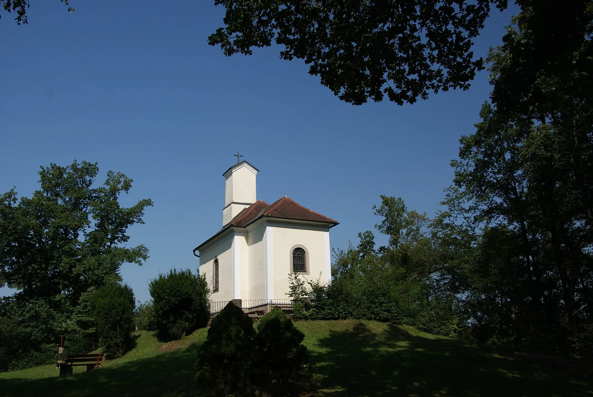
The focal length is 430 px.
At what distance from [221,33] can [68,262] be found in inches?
1058

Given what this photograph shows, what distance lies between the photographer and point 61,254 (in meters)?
30.7

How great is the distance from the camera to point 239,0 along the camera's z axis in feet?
27.2

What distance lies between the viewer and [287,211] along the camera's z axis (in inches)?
951

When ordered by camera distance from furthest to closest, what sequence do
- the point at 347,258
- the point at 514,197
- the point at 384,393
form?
the point at 347,258
the point at 514,197
the point at 384,393

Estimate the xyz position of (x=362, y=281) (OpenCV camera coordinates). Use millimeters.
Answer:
(3296, 4161, 21516)

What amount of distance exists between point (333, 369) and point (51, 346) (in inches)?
931

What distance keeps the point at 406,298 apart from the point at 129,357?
44.7 feet

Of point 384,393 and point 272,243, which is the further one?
point 272,243

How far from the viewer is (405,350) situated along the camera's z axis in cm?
1342

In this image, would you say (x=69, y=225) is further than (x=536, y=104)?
Yes

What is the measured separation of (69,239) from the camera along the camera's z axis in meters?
31.4

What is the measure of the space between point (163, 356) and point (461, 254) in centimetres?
2352

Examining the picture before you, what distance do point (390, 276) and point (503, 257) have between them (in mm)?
7359

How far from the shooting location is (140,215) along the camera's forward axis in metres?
34.2

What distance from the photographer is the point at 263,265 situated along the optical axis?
2278 cm

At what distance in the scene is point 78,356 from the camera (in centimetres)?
1441

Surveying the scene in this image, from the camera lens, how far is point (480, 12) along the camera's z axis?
8.96 metres

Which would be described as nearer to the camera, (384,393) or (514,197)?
(384,393)

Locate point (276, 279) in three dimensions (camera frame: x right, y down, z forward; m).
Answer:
(-1.03, 4.23, 22.33)

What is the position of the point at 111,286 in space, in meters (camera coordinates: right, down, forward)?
(-9.56, 4.55, 22.14)

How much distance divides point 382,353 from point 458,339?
23.2ft

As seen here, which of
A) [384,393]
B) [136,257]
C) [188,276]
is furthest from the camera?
[136,257]
